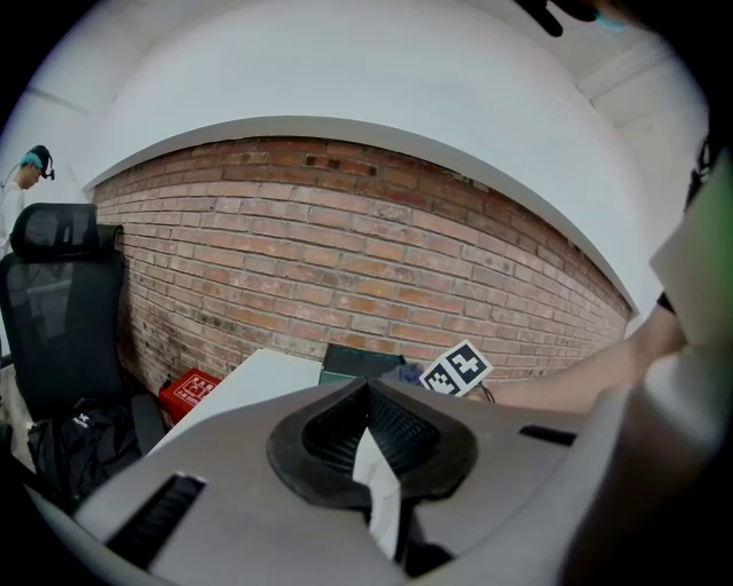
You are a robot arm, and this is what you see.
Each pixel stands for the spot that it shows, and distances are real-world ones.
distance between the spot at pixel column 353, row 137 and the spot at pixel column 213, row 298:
69 cm.
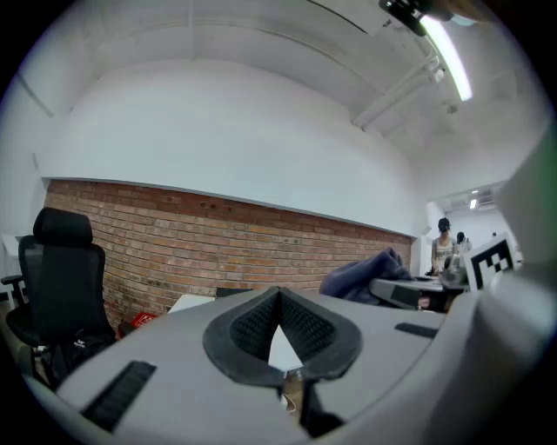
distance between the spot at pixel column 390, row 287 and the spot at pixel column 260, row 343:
16 cm.
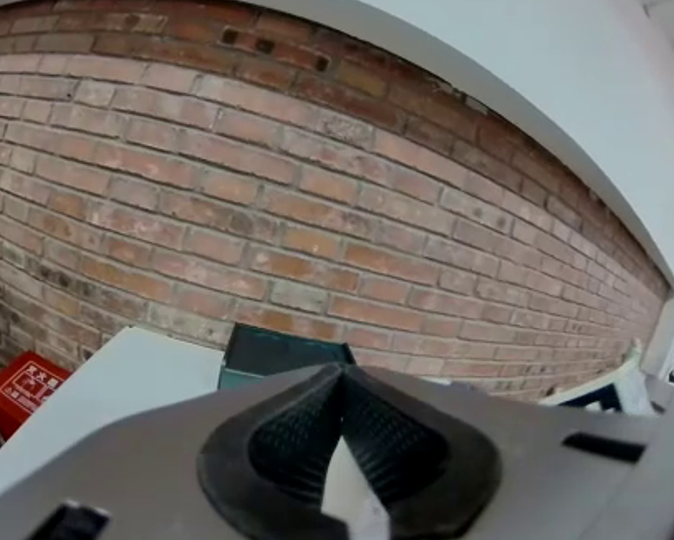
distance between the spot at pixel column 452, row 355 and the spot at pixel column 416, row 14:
76 cm.
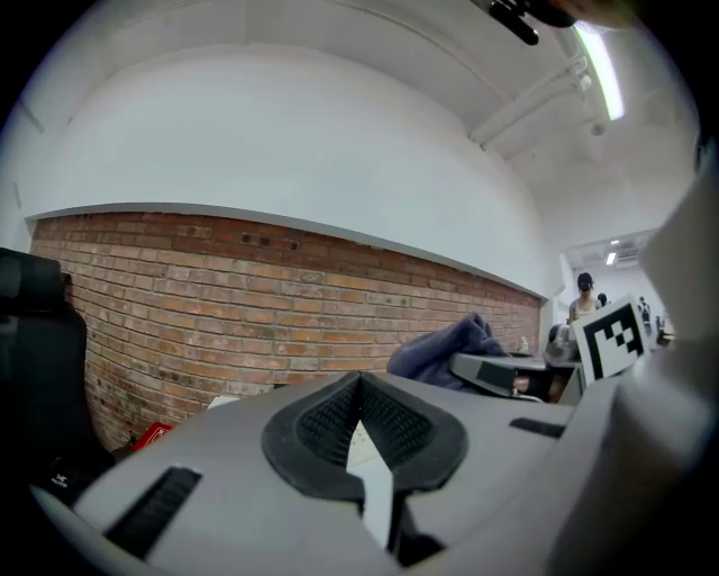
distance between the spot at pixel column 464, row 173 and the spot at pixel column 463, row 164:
10 cm.
